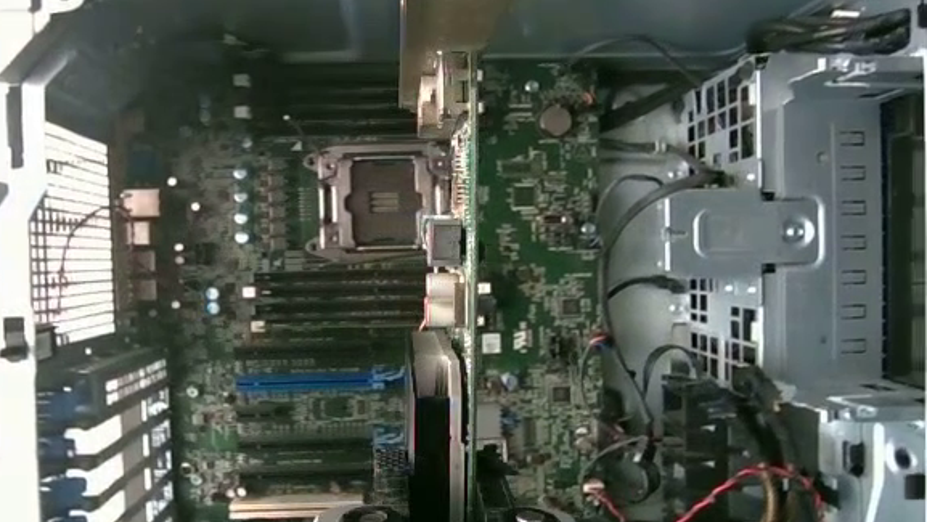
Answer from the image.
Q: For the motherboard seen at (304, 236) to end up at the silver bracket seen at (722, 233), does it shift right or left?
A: right
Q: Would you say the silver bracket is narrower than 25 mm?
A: nope
